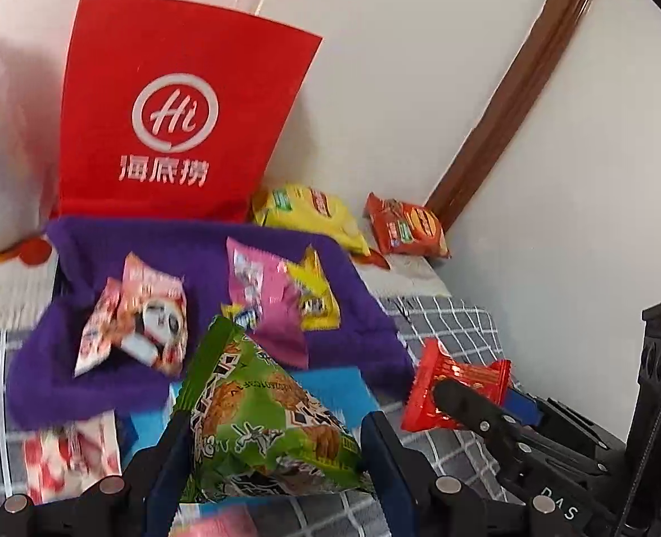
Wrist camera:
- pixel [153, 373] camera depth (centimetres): 23
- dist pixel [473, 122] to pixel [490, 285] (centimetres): 34
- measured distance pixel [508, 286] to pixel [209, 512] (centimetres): 65
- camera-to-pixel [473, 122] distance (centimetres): 64
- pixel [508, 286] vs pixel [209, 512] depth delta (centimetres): 46
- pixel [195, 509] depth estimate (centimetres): 17
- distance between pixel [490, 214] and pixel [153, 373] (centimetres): 68
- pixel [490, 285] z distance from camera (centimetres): 67
